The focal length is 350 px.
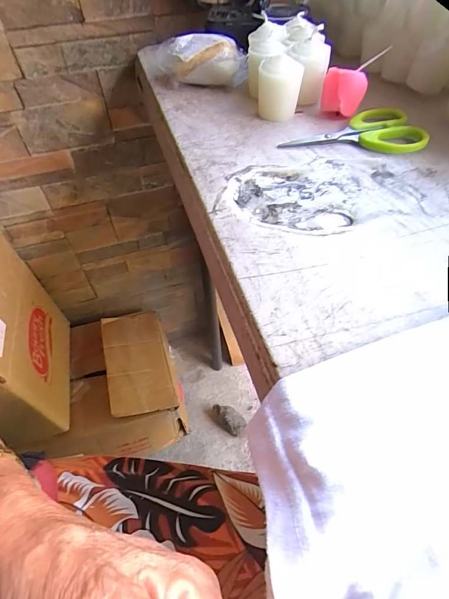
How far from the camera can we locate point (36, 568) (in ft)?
0.380

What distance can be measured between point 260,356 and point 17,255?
64.2 centimetres

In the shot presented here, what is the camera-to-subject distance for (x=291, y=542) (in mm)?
126

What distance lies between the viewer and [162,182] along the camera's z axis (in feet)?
2.140

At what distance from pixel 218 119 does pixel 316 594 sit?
34.0 cm

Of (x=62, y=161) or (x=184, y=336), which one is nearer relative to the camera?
(x=62, y=161)

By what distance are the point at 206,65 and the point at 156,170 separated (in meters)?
0.303

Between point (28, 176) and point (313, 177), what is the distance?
51.3 centimetres

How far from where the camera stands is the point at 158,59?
0.385 m

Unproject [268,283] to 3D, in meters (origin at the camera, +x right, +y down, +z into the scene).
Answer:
(0.025, -0.009, 0.201)

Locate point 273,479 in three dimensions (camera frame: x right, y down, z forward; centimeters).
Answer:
(2.1, 7.8, 15.1)

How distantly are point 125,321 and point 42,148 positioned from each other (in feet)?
1.358

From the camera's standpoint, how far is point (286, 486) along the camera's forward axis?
14.6cm

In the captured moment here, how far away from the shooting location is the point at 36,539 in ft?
0.413

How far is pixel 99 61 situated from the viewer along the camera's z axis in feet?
1.618

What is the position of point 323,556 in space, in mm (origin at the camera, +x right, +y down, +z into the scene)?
(34, 88, 120)

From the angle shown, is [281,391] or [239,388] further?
[239,388]

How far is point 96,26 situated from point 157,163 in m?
0.205

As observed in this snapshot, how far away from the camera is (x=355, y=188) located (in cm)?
25.8

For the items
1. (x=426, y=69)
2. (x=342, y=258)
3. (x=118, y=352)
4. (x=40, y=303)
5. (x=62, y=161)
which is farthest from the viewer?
(x=118, y=352)

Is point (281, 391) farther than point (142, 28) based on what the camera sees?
No

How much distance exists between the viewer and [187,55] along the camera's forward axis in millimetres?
360

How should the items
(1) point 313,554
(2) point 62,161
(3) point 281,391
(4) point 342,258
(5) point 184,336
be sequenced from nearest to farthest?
(1) point 313,554
(3) point 281,391
(4) point 342,258
(2) point 62,161
(5) point 184,336
